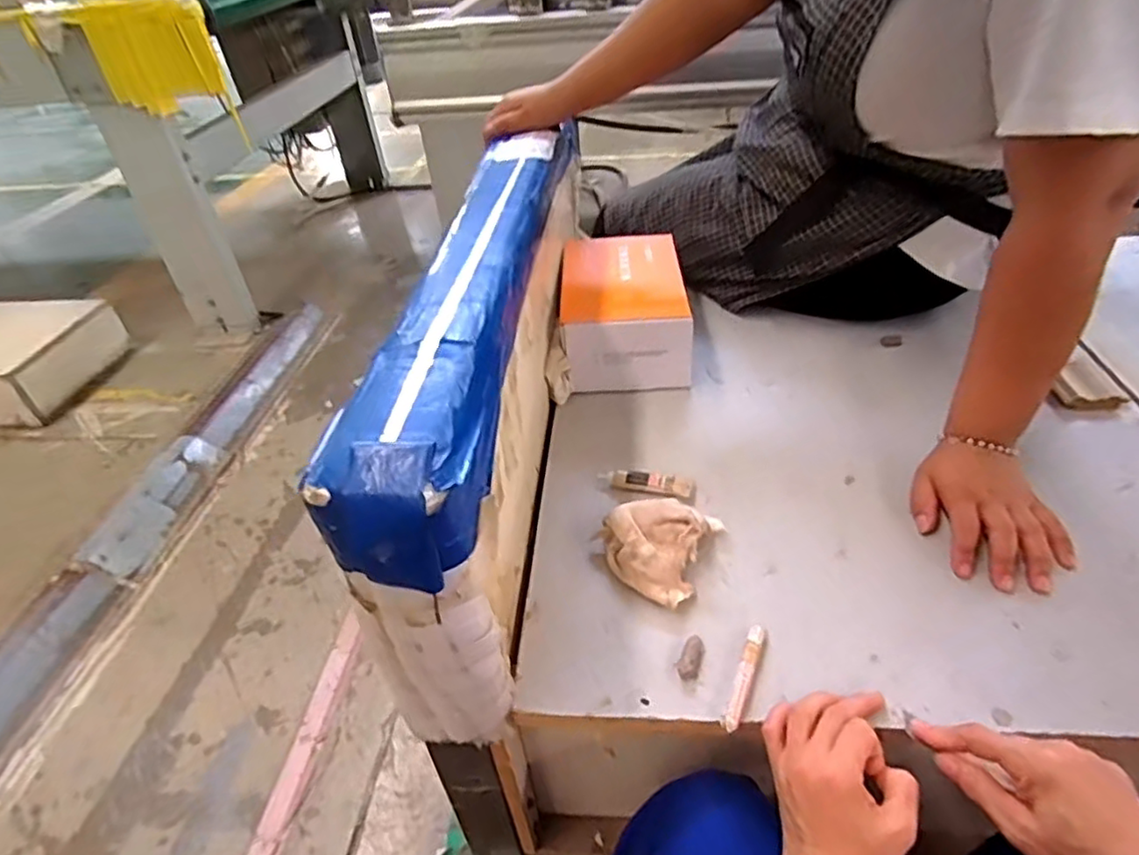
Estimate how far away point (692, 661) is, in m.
0.514
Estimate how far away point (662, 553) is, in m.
0.571
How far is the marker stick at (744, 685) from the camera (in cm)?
50.0
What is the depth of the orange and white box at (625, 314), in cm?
86.7
